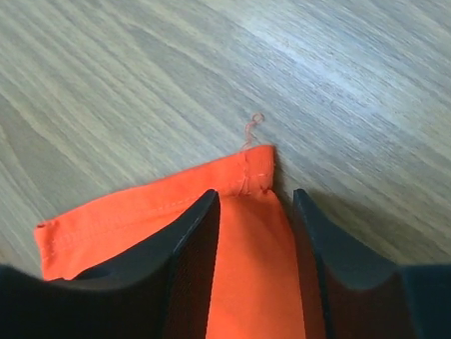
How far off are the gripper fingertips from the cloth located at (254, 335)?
Distance is 0.054 m.

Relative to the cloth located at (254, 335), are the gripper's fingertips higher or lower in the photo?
The gripper's fingertips are higher in the photo.

